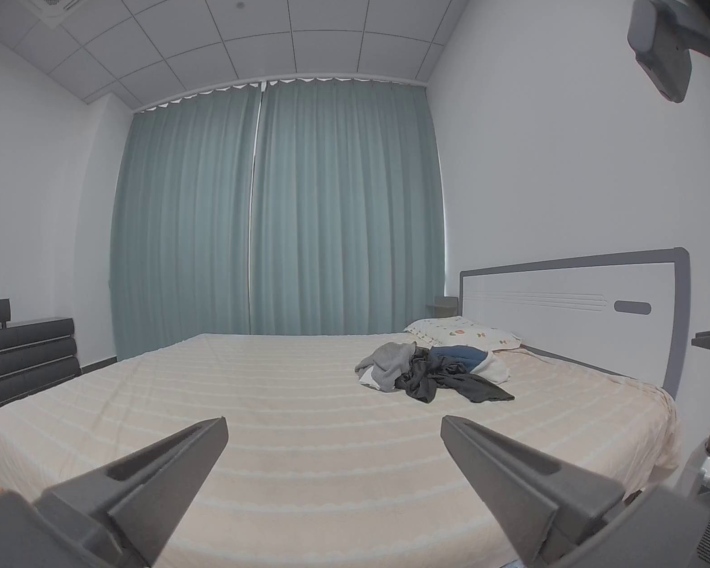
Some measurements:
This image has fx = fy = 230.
> what's the real distance the point at (248, 272) to the point at (398, 326)
Report lengths in metres.
1.35m
> Can you see whether the point at (248, 272) or the point at (532, 420) is farther from the camera?
the point at (248, 272)
> What is the depth value of the point at (281, 357), in metres?
1.01m
> What's the straight distance from the point at (532, 420) over to the point at (289, 285), in metres?
1.76m
> How far back from the lens is the point at (393, 151), in metres?
2.04m
> Camera distance of the point at (289, 285), in metres?
1.87m
> In this picture, how far from the camera is the point at (449, 114), in metres?
1.78m
> Given 1m, is the point at (398, 326) nearer the camera than that? (yes/no)
no
